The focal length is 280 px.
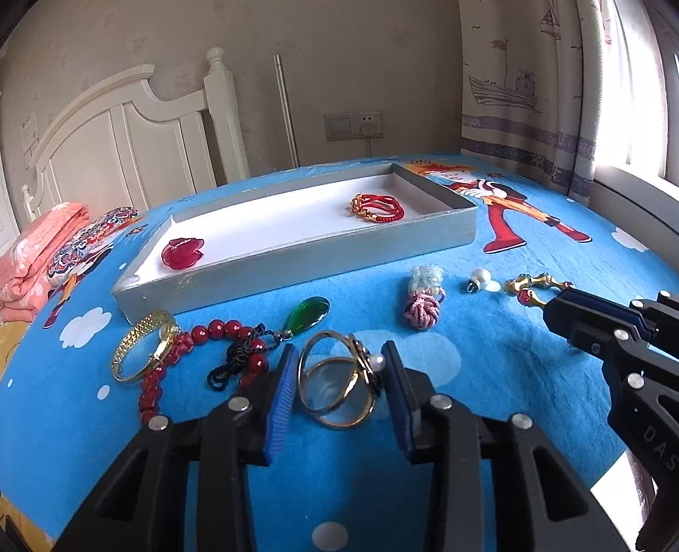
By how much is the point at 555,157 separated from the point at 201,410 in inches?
21.77

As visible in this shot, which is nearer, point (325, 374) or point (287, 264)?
point (325, 374)

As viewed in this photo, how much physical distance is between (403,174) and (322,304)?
22.1cm

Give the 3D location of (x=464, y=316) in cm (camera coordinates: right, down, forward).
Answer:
(7.3, 2.3, 14.8)

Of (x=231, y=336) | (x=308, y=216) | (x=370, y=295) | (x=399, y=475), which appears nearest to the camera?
(x=399, y=475)

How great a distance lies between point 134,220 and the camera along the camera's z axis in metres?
0.434

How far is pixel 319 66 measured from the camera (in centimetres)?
66.6

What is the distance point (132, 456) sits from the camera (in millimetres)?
47

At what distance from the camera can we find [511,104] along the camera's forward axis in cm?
42.3

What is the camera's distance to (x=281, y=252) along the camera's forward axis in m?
0.175

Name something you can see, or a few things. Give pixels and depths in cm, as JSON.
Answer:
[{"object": "blue bed cover", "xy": [476, 393], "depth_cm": 10.7}]

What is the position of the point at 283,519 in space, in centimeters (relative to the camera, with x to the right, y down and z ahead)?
(-2.1, 8.9, 7.1)

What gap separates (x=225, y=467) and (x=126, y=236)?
0.479 meters

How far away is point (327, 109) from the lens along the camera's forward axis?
0.744 meters

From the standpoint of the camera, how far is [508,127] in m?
0.450

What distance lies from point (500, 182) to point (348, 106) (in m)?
0.580

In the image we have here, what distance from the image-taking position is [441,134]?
2.536 ft
